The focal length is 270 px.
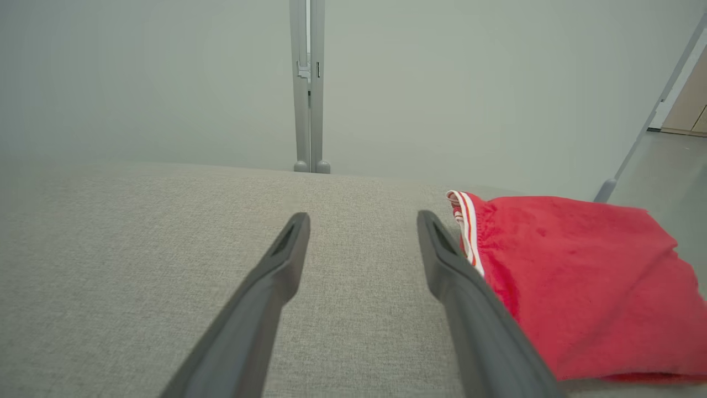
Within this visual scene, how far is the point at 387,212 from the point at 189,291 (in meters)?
0.229

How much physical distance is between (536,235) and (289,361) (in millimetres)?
223

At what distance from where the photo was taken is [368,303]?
233 mm

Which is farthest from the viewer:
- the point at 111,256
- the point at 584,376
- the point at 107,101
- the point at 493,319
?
the point at 107,101

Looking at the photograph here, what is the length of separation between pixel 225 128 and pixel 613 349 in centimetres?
74.3

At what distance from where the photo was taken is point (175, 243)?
272 millimetres

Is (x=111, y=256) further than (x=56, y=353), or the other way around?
(x=111, y=256)

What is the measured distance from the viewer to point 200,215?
1.023 feet

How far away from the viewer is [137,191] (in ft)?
1.139

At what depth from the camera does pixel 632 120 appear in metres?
0.728

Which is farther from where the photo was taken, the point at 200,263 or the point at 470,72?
the point at 470,72

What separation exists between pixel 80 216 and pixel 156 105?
0.434 m

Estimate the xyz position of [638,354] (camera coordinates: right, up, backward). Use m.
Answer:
(0.194, -0.106, -0.169)

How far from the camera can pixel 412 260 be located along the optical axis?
281 millimetres

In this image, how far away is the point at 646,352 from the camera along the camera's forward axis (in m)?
0.169

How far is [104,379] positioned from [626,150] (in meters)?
1.215

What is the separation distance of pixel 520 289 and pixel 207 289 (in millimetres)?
247

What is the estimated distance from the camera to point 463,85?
63.7 centimetres

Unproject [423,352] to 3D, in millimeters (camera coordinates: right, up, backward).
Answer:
(55, -117, -203)

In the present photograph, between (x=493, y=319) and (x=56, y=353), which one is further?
(x=56, y=353)

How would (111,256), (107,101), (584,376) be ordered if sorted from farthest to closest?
1. (107,101)
2. (111,256)
3. (584,376)

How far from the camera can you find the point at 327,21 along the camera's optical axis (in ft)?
1.818

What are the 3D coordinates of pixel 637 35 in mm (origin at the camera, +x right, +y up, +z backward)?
(675, 381, -589)
